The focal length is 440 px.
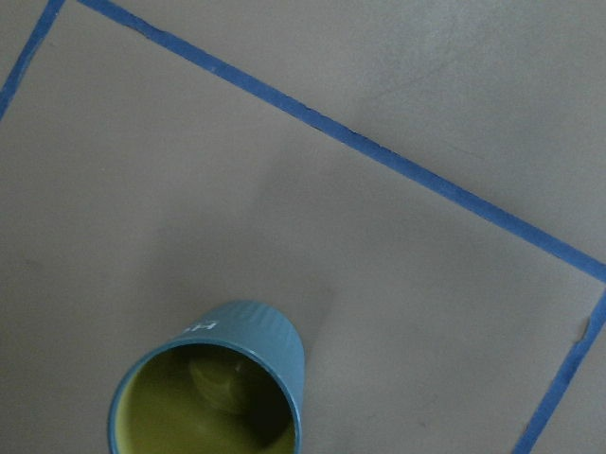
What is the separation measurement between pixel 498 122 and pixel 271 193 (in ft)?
0.488

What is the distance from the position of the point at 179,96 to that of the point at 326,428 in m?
0.234

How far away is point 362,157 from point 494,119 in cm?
8.5

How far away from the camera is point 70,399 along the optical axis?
0.289m

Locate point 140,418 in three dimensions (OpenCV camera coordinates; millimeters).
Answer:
(-81, 96, 217)

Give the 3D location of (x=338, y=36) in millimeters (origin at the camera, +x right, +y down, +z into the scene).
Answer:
(22, -119, 276)

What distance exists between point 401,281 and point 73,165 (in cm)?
22.5

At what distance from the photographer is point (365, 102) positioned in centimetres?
27.6

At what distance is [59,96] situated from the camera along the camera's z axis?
0.934ft

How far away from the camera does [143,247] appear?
284mm

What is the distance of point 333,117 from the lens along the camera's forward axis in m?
0.277

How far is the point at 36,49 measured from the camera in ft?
0.933

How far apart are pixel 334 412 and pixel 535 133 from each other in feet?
0.711

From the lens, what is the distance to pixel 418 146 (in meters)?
0.275

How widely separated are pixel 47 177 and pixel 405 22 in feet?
0.822

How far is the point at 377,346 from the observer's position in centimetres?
27.9

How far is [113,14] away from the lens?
0.282 metres

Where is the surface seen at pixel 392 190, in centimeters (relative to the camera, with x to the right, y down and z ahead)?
(5.6, -2.2, 27.6)
